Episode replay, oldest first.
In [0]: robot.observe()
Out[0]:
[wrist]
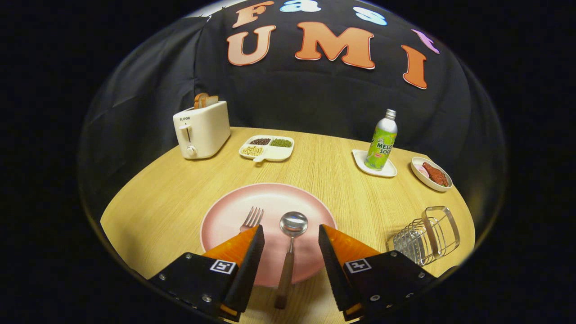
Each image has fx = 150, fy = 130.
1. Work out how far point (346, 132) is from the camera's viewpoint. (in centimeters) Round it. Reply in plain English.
Maybe 62 cm.
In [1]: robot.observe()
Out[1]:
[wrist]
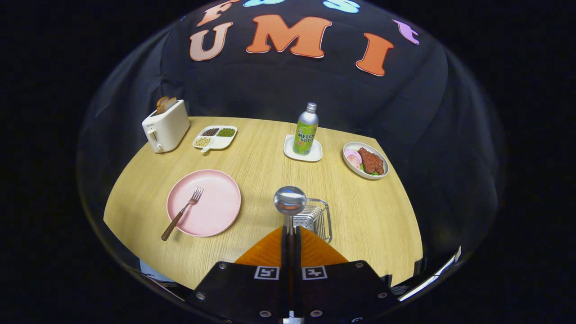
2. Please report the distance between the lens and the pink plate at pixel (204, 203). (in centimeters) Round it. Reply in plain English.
Depth: 31 cm.
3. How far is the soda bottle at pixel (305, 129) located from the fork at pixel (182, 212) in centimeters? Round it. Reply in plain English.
Approximately 41 cm.
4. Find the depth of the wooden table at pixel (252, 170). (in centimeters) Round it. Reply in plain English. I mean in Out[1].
41 cm, roughly.
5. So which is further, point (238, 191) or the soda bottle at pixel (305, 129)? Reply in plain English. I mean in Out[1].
Farther: the soda bottle at pixel (305, 129)
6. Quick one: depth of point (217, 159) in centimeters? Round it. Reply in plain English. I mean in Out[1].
42 cm or so.
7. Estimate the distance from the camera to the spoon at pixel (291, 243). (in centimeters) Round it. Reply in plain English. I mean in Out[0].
Its depth is about 19 cm.
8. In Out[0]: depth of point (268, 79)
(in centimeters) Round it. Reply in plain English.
55 cm or so.
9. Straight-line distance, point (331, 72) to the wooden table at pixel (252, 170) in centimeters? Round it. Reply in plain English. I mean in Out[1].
Somewhere around 56 cm.
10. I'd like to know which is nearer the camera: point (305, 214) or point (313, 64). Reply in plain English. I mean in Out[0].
Point (305, 214) sits closer.
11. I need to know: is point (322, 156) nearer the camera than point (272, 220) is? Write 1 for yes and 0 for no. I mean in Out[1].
0
